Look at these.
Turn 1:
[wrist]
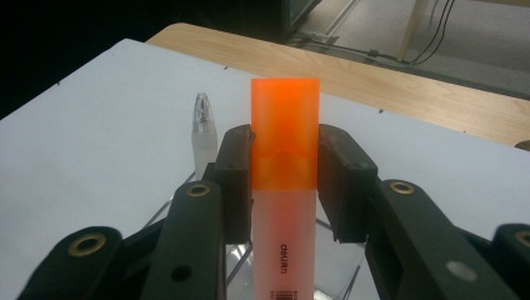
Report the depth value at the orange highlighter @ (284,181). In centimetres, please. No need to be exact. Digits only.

10

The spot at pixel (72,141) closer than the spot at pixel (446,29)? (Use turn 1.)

Yes.

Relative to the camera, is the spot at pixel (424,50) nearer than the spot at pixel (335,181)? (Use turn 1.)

No.

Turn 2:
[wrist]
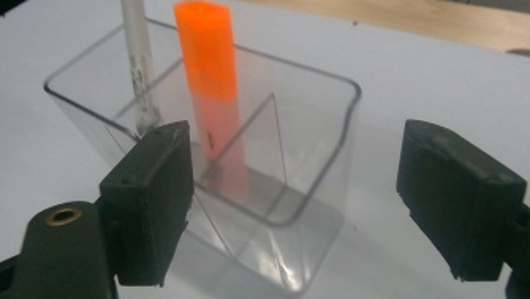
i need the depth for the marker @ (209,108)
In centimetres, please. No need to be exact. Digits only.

17

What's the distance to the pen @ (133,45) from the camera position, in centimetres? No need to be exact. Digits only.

17

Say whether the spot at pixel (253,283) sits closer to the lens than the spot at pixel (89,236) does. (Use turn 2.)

No.

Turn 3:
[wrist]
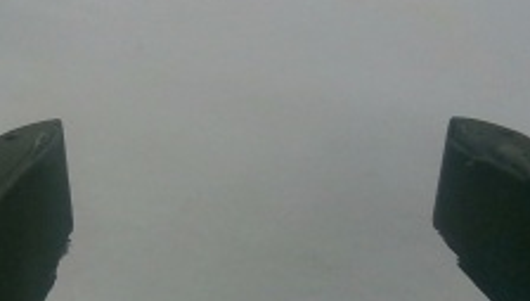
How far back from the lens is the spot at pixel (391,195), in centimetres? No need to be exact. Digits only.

18

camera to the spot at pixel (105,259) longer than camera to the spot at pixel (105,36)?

No.

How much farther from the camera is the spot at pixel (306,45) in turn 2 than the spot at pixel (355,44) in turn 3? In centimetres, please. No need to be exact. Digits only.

9

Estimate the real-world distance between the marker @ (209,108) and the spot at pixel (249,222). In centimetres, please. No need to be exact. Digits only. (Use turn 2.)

7

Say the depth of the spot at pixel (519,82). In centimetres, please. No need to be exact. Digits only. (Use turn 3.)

21

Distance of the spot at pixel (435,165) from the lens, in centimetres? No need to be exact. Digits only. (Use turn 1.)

24

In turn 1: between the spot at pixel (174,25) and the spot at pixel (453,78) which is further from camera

spot at pixel (453,78)

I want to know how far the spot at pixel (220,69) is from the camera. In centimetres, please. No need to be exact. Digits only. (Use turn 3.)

21

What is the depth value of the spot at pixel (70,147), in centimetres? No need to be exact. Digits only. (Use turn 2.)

27

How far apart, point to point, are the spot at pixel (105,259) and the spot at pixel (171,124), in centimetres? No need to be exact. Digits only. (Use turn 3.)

6

